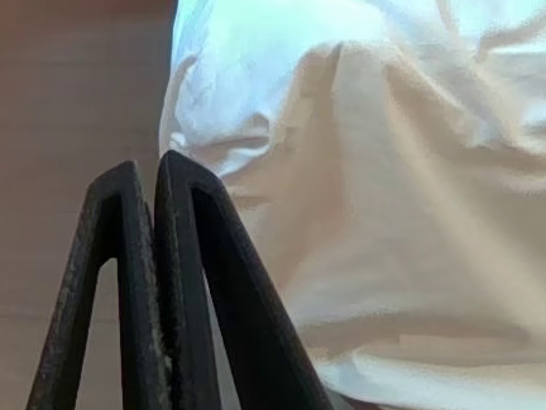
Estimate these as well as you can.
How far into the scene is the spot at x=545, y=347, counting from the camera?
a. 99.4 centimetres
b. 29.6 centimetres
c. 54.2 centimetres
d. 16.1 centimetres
c
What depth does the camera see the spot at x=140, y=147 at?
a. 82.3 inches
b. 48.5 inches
b
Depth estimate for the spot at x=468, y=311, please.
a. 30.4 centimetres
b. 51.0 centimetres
b
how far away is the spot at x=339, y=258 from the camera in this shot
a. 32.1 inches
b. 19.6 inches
b
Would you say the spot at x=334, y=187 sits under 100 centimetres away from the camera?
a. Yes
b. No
a
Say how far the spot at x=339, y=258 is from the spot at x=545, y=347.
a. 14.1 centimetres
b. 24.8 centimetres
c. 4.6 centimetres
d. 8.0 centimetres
a
